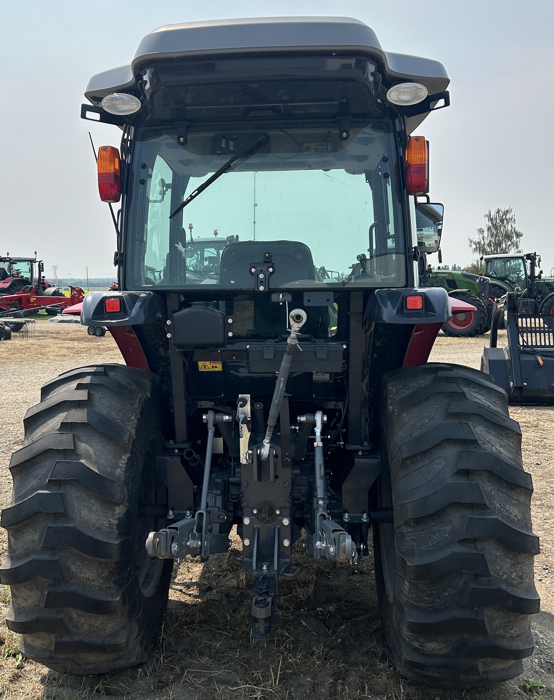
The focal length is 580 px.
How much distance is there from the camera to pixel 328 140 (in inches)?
110

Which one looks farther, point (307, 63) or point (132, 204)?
point (132, 204)

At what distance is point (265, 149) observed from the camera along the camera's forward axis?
2799mm

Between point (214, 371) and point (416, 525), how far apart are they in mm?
1335

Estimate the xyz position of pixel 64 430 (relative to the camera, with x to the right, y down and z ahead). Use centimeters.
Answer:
(-87, 33, 239)

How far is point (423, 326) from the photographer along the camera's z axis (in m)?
2.76

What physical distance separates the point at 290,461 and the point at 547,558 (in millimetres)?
2390

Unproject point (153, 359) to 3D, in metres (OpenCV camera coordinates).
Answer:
(-0.65, 0.05, 3.07)

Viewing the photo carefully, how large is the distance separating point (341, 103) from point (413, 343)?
1.18 metres

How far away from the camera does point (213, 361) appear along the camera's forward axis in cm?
293

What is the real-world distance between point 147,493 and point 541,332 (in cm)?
691

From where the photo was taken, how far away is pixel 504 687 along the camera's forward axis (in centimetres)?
249

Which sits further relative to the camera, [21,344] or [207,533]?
[21,344]

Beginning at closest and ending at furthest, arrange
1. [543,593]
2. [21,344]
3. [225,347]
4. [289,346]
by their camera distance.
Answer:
[289,346], [225,347], [543,593], [21,344]

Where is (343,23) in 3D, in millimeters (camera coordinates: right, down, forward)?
(271, -1330, 2381)

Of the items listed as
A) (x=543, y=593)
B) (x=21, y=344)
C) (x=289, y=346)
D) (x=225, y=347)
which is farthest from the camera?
(x=21, y=344)

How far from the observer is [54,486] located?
2271 mm

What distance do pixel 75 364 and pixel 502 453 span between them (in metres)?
12.4

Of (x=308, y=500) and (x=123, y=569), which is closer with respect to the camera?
(x=123, y=569)

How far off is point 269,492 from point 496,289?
17968 mm

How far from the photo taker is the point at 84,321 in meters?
2.58

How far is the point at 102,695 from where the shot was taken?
247cm

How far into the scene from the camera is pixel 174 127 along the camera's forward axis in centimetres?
285
